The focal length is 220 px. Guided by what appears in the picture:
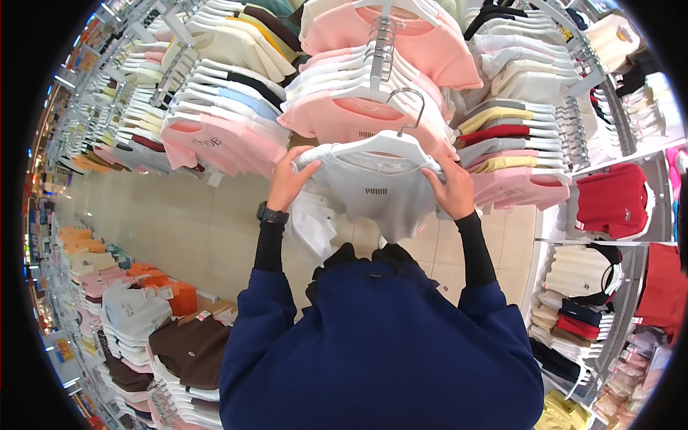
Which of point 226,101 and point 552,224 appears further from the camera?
point 552,224

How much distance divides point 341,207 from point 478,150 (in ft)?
1.61

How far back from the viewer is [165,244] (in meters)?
1.47

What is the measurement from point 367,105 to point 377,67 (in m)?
0.19

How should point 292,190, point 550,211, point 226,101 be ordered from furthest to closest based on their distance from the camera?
point 550,211, point 226,101, point 292,190

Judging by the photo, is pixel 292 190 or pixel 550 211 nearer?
pixel 292 190

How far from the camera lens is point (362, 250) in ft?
5.14

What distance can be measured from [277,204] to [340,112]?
299 mm

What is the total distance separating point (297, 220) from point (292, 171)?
0.350 ft

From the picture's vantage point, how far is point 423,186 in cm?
44.5

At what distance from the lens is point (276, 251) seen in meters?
0.40

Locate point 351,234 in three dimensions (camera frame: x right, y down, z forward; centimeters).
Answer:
(-5.8, 8.2, 151.9)

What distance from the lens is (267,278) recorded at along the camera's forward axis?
385 millimetres

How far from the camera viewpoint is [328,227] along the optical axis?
703 millimetres

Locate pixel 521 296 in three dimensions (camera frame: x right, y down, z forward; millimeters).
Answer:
(1474, 672, 1530)

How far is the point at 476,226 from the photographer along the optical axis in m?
0.37

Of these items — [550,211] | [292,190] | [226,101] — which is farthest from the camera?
[550,211]

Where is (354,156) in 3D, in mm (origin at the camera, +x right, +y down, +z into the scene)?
(-12, -132, 425)

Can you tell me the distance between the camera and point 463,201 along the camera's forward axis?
13.90 inches

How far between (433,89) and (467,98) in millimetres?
282

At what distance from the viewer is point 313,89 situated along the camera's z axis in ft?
1.54

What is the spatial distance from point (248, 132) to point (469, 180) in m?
0.56
